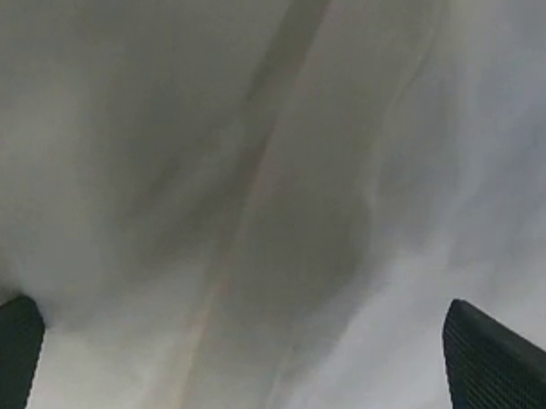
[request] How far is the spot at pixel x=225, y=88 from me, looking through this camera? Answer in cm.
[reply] 12.6 centimetres.
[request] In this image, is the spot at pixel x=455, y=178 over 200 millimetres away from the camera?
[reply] Nope.
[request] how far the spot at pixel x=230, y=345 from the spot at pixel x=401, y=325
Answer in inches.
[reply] 1.7 inches.
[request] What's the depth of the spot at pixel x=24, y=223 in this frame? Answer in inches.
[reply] 5.3 inches.
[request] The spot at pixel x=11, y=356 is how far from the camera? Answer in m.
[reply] 0.131 metres.
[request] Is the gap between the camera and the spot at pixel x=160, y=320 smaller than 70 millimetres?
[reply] Nope.
